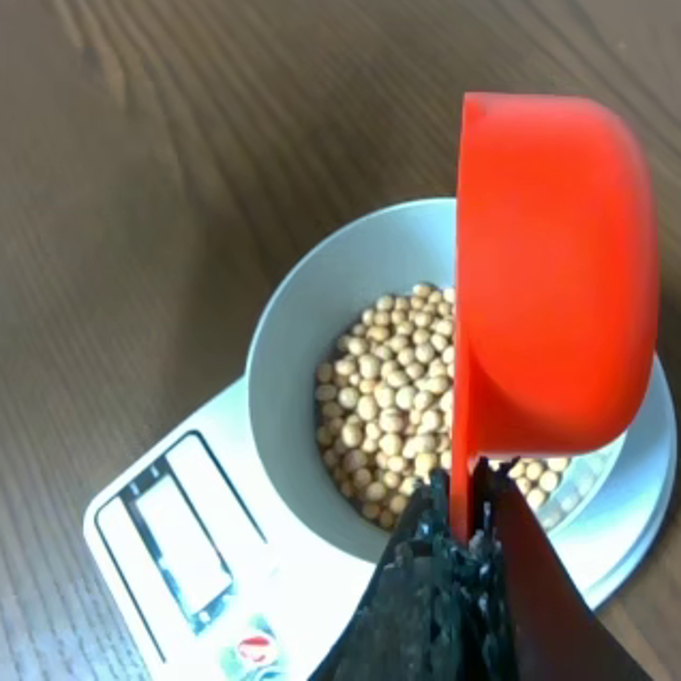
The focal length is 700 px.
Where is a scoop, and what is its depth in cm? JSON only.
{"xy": [560, 285], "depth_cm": 9.0}
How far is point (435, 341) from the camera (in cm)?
25.2
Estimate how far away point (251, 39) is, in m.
0.403
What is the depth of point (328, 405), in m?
0.246
